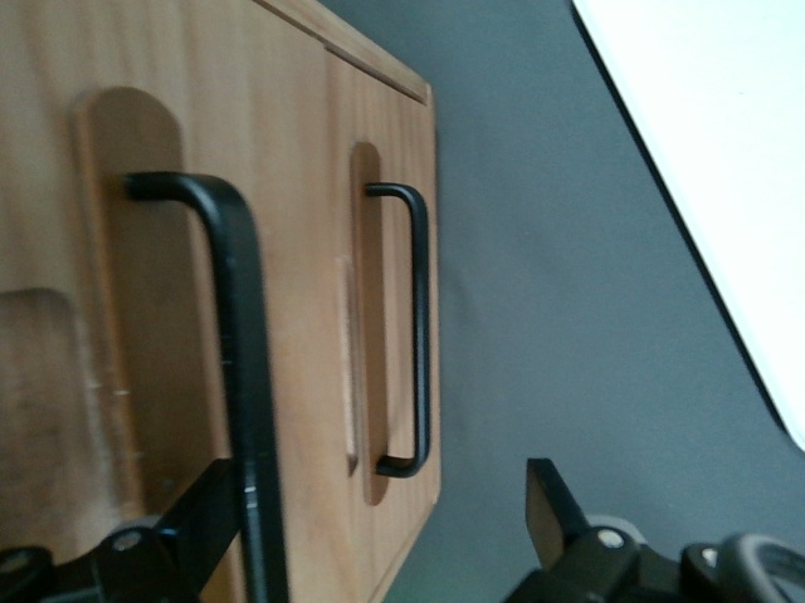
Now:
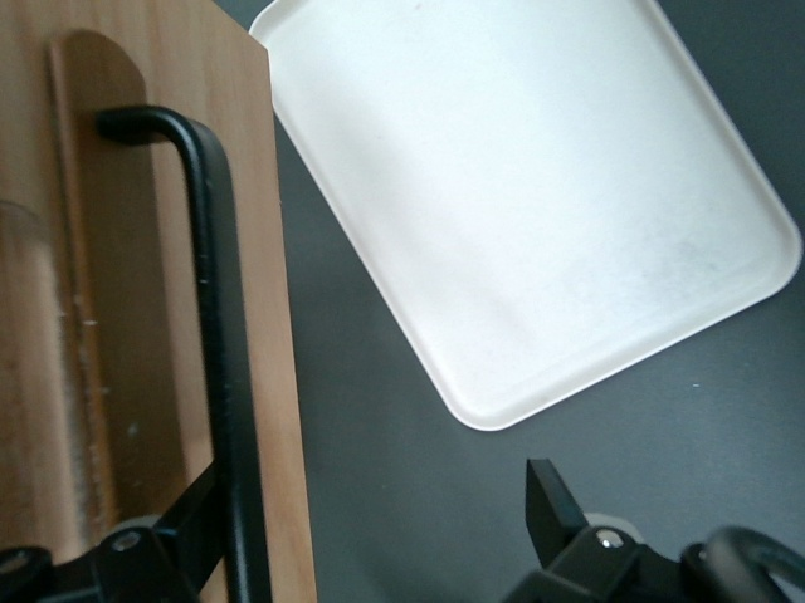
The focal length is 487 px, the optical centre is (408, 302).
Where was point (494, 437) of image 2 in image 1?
out of view
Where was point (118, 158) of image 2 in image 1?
moved
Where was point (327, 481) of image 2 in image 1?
[595, 489]
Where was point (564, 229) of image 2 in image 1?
out of view
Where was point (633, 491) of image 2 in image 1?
out of view
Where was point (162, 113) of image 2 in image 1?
moved
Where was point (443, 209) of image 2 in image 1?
out of view
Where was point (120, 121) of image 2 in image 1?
moved
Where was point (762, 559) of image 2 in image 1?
on the gripper
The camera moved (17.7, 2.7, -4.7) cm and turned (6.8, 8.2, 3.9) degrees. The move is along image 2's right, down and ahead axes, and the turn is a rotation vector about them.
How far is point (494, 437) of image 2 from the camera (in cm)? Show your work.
Same point in image 1: out of view, so can't triangulate
Estimated depth ≈ 39.3 cm
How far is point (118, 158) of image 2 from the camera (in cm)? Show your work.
Same point in image 1: it moved, so can't triangulate
Estimated depth ≈ 13.7 cm
